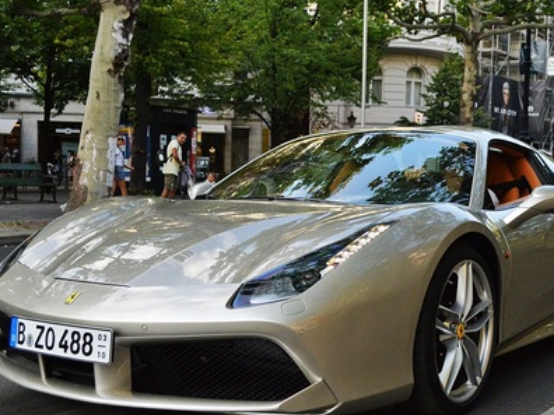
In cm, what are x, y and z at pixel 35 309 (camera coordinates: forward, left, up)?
(328, 90, -38)

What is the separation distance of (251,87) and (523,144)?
27.5m

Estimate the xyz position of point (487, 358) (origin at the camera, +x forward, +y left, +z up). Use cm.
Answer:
(389, -95, -68)

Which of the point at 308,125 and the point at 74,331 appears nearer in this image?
the point at 74,331

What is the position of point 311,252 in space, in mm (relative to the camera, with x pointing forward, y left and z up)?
(3230, -127, -166)

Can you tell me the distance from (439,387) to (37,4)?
681 inches

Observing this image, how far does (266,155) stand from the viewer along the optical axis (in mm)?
5065

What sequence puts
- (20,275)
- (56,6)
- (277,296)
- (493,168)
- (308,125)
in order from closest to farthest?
(277,296) → (20,275) → (493,168) → (56,6) → (308,125)

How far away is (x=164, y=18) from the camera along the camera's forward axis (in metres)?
22.7

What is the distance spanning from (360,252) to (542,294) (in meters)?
1.62

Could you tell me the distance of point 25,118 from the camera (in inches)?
2012

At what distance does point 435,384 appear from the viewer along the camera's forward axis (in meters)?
3.48

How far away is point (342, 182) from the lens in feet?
14.0

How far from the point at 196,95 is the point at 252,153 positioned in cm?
1428

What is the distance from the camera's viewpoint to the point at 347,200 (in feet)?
13.4

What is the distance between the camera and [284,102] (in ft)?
105

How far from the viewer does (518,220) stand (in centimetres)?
423

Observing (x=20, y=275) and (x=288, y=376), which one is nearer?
(x=288, y=376)

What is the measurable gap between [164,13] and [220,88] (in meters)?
10.2

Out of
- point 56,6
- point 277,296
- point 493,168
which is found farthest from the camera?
point 56,6

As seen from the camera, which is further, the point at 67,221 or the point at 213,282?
the point at 67,221

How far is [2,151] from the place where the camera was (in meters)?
50.2

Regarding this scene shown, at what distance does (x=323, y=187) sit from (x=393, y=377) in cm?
130
